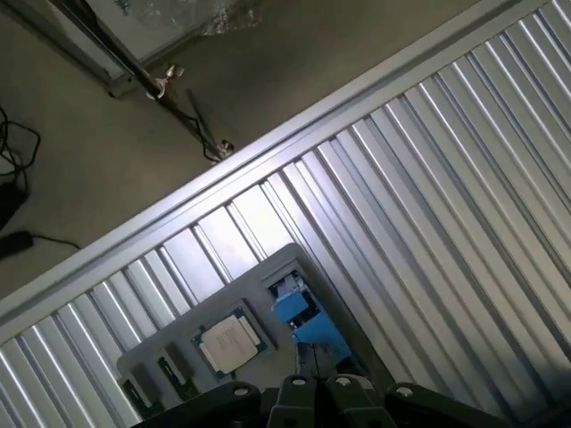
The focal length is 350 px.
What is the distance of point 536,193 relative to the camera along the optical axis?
1.102 feet

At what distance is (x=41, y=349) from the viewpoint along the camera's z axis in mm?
331

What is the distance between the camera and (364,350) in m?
0.328

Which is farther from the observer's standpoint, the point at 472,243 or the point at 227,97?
the point at 227,97

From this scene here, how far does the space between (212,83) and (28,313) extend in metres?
1.030

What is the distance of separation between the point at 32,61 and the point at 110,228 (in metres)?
0.656

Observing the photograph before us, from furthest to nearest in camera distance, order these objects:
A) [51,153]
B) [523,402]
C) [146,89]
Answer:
[51,153]
[146,89]
[523,402]

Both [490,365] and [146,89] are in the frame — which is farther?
[146,89]

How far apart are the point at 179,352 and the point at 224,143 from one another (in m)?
0.608

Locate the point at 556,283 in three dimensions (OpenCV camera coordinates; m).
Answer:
(0.258, 0.063, 0.330)

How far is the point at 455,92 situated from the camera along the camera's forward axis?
344 mm

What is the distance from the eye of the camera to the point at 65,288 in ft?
1.092

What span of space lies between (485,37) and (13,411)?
58.4 cm

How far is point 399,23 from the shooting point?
3.972 ft

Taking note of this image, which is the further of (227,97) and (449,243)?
(227,97)

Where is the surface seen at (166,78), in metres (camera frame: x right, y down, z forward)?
(-0.146, -0.172, 0.431)

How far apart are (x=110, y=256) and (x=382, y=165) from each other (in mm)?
277

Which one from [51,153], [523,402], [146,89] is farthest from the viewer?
[51,153]

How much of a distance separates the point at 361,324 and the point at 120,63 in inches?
13.44

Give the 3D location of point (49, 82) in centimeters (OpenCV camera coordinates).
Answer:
(-82.0, -47.3, 121.0)

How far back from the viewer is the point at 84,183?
1.180 m

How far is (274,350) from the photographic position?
1.044ft

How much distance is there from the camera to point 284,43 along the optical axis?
1.206 m
